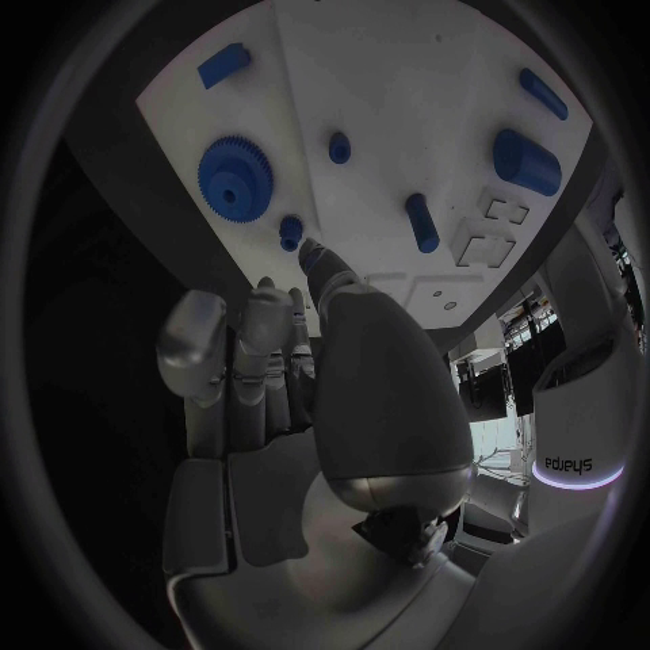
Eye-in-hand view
Q: Are the camera and the surface at 217,218 separated by more than 10 inches? Write 1 for yes and 0 for no.
A: 0
Q: Where along the depth axis is the surface at 406,182, counting from the camera?
A: About 4.3 inches.
Q: Roughly how far is the surface at 289,123 from the surface at 276,270 in the actual scene?
A: They're about 5.4 inches apart.
Q: Estimate depth: the surface at 289,123.
A: I'd say 3.6 inches.
Q: which is nearer, the surface at 276,270 or the surface at 271,220
A: The surface at 271,220 sits closer.
Q: Depth estimate for the surface at 264,145, please.
A: Around 4.0 inches.
Q: Tell me how far into the scene the surface at 321,136 sits, measured from the camera.
A: Approximately 3.5 inches.
